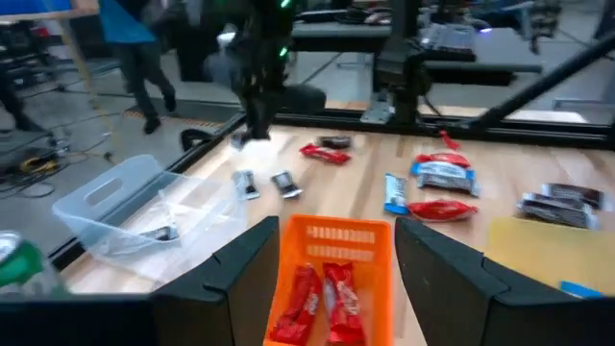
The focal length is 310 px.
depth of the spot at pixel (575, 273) 31.4 centimeters or so.
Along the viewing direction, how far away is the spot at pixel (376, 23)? Looks like 96.8 centimeters.
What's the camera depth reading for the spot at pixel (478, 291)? Depth: 6.2 centimeters.
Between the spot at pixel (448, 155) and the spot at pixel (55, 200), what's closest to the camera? The spot at pixel (448, 155).
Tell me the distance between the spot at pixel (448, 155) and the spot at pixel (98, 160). About 305.3 centimeters, straight-line.
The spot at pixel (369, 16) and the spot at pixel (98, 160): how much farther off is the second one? The spot at pixel (98, 160) is 172.4 centimeters farther back.
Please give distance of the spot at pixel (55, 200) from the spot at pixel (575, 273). Roughly 289.3 centimeters.
